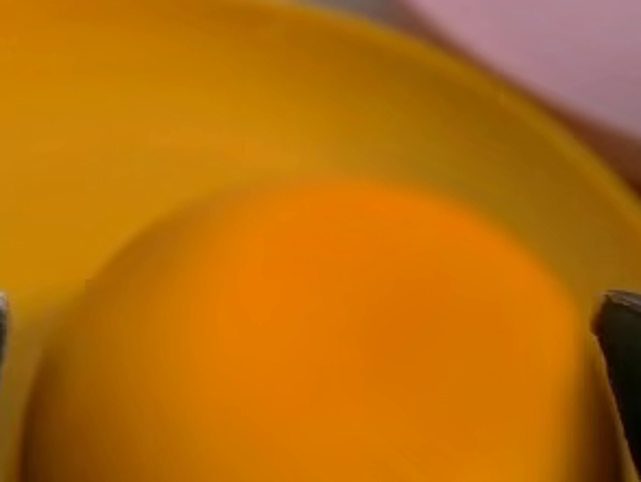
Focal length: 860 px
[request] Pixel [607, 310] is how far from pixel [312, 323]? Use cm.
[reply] 3.4 cm
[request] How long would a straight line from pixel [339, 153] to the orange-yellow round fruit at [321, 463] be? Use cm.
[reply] 11.7 cm
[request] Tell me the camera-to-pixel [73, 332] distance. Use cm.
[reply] 9.1 cm
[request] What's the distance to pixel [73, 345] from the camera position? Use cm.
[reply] 8.9 cm
